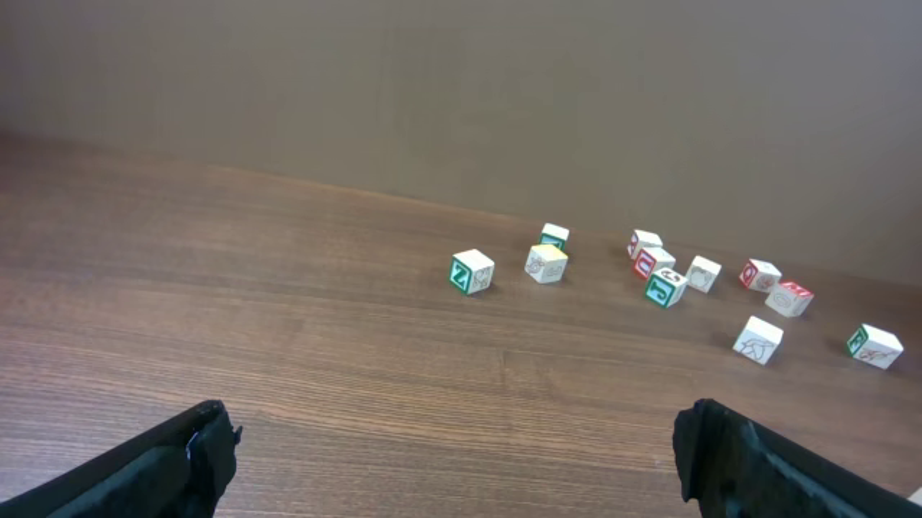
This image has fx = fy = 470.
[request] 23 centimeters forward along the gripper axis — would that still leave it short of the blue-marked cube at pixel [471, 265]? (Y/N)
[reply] Y
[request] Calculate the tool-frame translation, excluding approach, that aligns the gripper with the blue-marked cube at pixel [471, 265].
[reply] 1.0 centimeters right and 12.8 centimeters down
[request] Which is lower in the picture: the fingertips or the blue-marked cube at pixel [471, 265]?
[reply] the fingertips
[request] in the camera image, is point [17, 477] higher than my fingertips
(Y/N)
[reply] N
